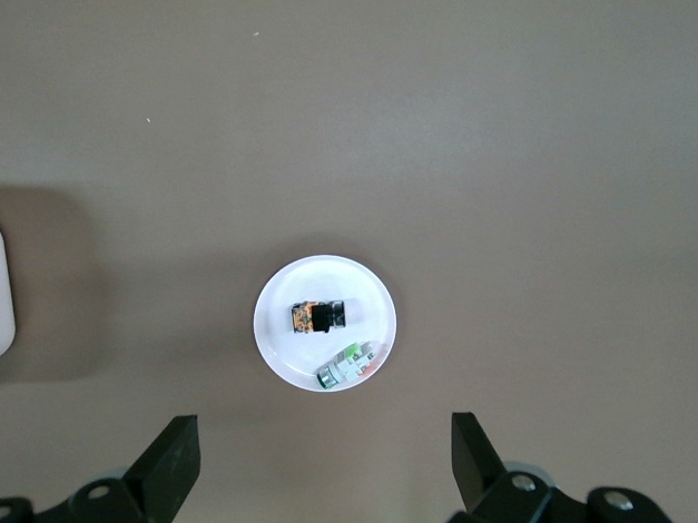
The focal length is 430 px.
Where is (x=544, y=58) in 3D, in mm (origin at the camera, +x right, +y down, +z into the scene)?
(241, -250, 526)

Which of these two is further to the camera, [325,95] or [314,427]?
[314,427]

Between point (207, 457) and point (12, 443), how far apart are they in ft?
0.861

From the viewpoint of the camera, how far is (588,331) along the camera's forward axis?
584 millimetres

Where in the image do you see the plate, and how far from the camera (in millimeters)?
(274, 336), 573 millimeters

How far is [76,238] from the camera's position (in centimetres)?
54.5

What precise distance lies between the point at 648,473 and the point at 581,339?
0.787 ft

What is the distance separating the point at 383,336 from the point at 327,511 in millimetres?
277

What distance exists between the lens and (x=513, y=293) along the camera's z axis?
573 millimetres

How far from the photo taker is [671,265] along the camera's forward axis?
1.877 ft

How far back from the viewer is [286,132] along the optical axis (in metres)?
0.532

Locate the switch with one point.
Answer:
[318, 317]

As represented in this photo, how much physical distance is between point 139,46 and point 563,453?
0.780 metres

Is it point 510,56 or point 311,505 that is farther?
point 311,505

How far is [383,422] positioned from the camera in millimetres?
598

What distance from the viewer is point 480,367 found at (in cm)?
58.8

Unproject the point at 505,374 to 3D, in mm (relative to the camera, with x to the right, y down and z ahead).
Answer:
(217, 156, 591)

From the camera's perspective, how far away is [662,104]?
53.8 centimetres

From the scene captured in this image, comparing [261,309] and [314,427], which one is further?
[314,427]
